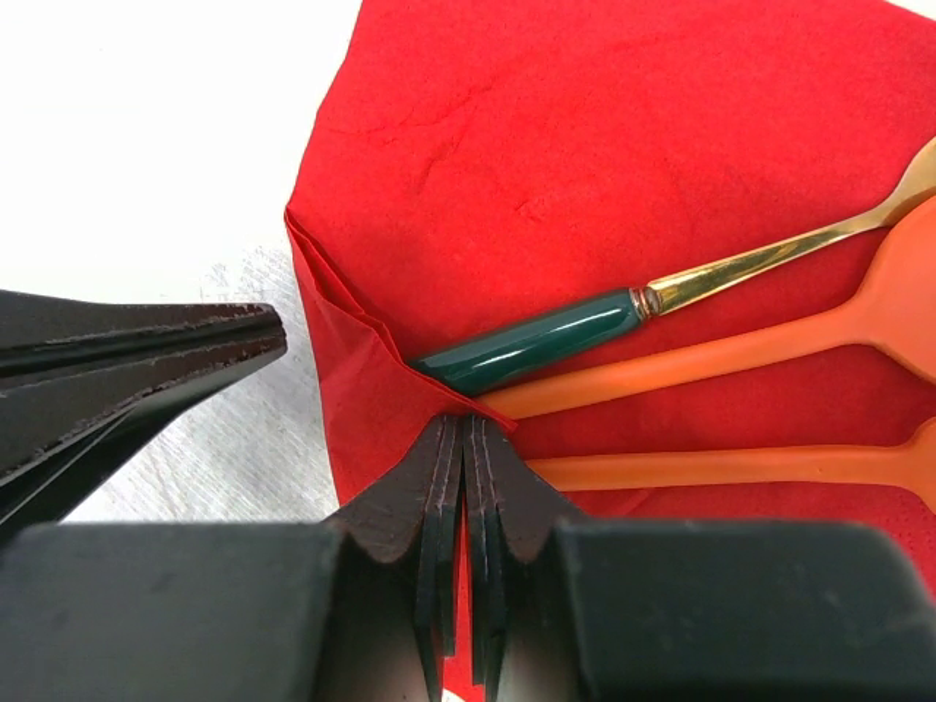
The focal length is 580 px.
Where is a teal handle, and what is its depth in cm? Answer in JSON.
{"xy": [478, 364], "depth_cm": 14.4}
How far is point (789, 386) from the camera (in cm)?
12.4
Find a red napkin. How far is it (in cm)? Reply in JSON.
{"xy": [515, 160], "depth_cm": 13.8}
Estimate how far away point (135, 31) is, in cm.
17.9
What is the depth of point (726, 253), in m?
0.12
